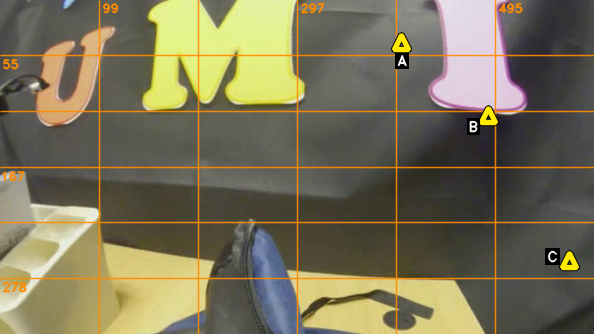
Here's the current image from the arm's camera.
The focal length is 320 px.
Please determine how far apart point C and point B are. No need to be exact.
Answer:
35 centimetres
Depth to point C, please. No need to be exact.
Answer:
42 centimetres
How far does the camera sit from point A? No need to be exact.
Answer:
48 centimetres
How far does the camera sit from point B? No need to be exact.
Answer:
45 centimetres
